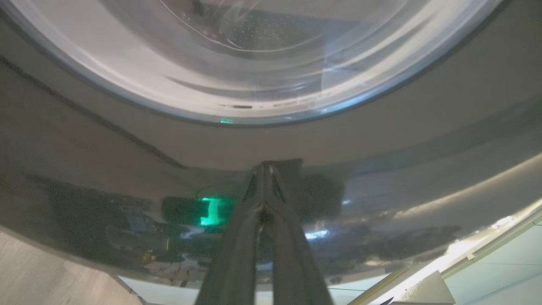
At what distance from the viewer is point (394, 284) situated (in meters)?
0.499

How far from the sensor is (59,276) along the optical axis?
555mm
